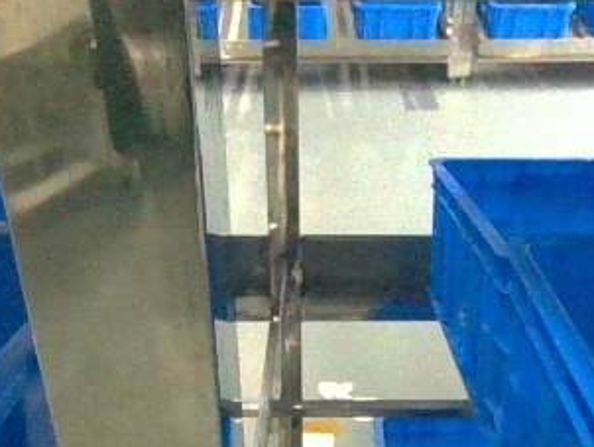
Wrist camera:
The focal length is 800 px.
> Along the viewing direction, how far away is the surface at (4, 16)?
0.132m
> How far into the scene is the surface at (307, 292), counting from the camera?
0.987m
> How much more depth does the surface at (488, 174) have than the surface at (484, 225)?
0.312m
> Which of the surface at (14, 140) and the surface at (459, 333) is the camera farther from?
The surface at (459, 333)
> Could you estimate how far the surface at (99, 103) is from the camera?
0.138m
